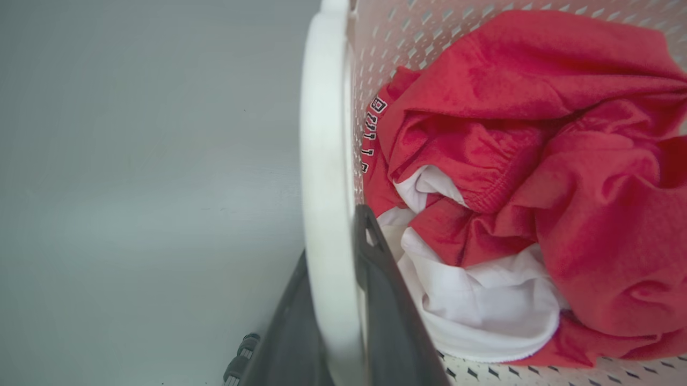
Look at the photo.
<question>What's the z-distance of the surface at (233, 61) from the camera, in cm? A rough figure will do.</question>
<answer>35 centimetres</answer>
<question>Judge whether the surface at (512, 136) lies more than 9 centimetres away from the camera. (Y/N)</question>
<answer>Y</answer>
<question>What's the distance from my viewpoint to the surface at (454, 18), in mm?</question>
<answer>165 millimetres</answer>
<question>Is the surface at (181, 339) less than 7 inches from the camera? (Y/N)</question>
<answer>N</answer>
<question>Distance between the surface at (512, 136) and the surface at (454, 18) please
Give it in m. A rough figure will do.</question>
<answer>0.09 metres</answer>
